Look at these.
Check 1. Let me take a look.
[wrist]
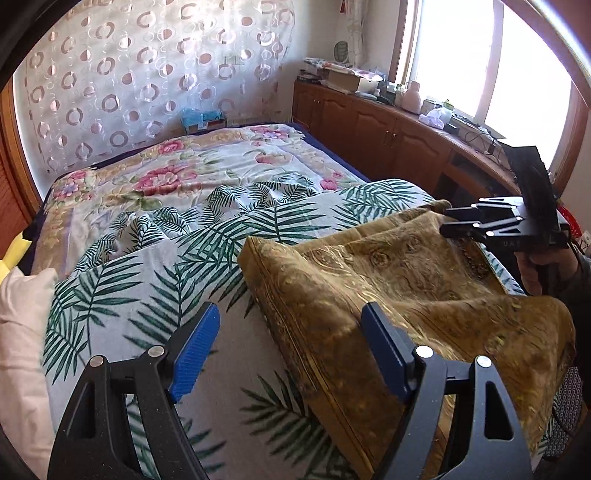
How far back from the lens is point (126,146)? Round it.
Approximately 51 inches.
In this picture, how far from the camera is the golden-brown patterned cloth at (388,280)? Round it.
Approximately 7 inches.
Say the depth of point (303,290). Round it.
Approximately 5 inches.
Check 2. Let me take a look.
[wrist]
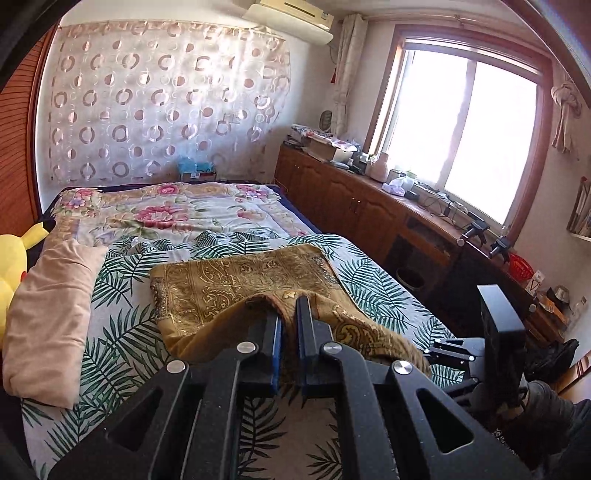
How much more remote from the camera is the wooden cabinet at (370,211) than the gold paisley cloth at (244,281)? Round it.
Approximately 45 inches.
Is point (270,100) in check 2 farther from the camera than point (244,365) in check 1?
Yep.
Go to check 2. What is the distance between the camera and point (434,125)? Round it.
Approximately 54 inches.
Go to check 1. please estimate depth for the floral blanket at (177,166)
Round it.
Approximately 33 inches.
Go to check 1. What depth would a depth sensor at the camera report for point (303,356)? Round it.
Approximately 5 inches.
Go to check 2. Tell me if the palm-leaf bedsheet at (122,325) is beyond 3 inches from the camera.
Yep.
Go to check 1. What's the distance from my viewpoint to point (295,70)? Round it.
Approximately 61 inches.
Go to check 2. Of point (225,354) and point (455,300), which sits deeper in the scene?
Point (455,300).
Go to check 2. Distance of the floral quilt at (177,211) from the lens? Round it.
Approximately 40 inches.
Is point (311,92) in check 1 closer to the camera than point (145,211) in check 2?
Nope.
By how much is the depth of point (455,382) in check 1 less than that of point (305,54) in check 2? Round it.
63 inches.
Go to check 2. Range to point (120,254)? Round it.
Approximately 23 inches.
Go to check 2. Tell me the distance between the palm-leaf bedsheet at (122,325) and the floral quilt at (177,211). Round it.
Approximately 36 inches.
